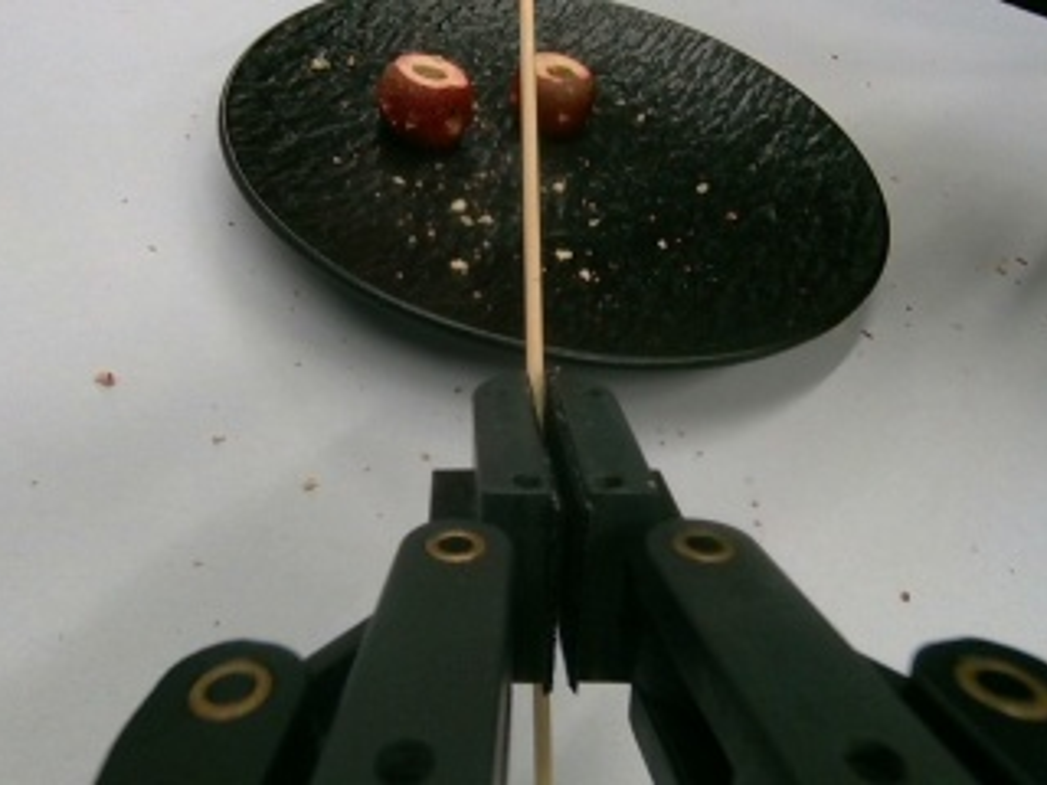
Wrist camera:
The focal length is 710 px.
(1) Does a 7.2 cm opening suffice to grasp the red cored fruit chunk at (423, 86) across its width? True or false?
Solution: True.
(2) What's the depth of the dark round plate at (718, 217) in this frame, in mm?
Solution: 224 mm.
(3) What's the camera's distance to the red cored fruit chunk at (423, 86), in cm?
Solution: 21.3 cm.
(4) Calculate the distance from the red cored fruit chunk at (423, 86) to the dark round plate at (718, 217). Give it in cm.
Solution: 10.0 cm.
